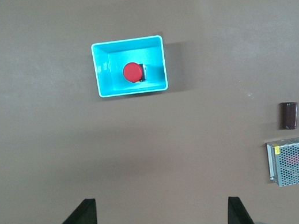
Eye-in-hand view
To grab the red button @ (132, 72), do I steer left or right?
left

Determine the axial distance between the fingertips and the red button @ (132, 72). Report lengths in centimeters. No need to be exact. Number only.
29

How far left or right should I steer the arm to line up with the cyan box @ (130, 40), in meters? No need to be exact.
0.08 left

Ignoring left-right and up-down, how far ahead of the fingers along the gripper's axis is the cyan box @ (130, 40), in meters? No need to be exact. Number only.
0.29

